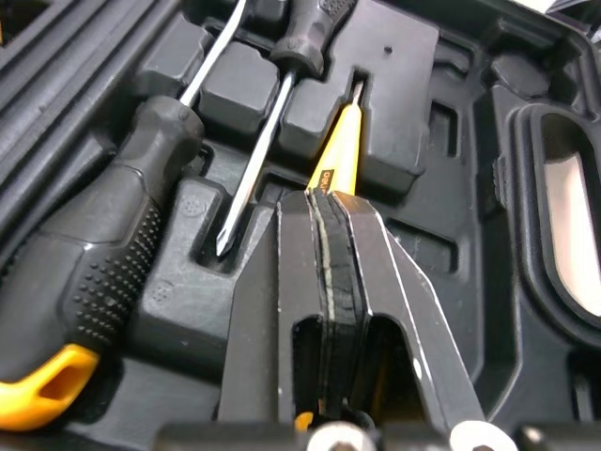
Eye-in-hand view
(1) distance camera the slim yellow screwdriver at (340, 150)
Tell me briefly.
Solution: The estimated depth of the slim yellow screwdriver at (340, 150) from the camera is 11.3 cm.
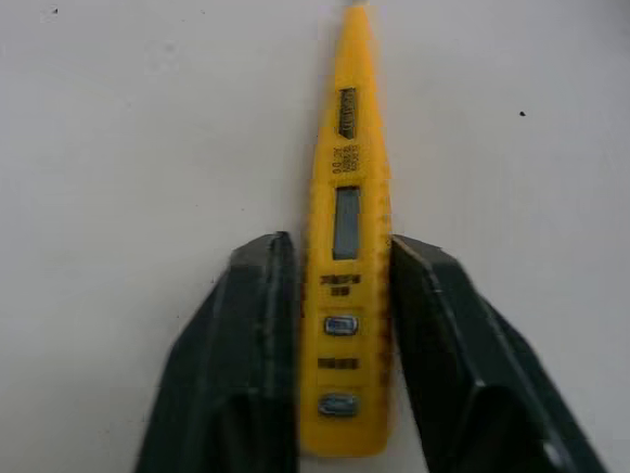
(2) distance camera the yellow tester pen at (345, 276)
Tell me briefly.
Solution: The estimated depth of the yellow tester pen at (345, 276) from the camera is 8.9 cm.
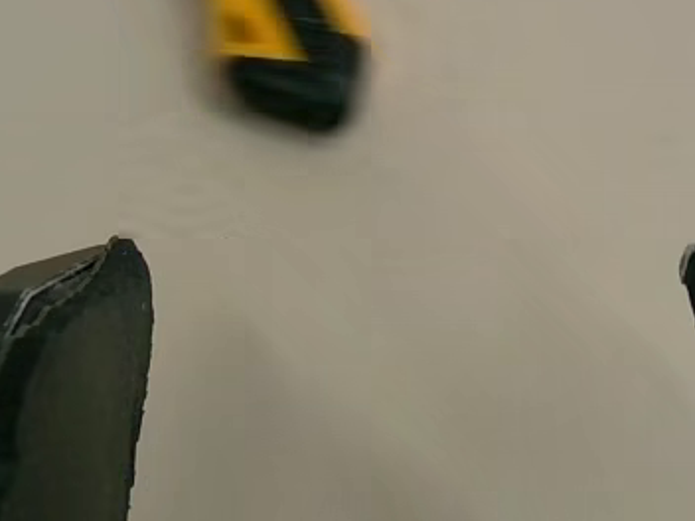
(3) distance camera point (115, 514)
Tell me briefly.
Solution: The estimated depth of point (115, 514) from the camera is 7.7 cm.
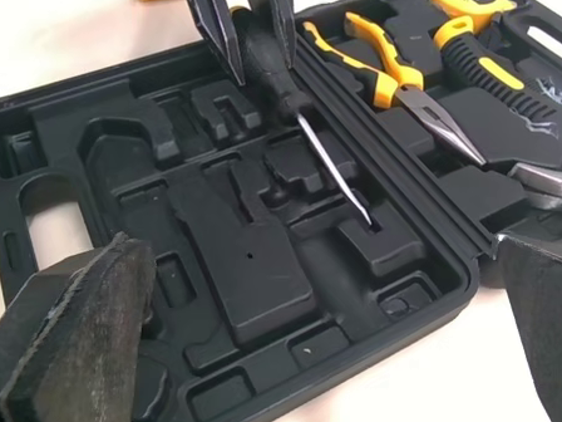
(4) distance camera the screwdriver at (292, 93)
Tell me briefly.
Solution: The estimated depth of the screwdriver at (292, 93) from the camera is 28.9 cm.
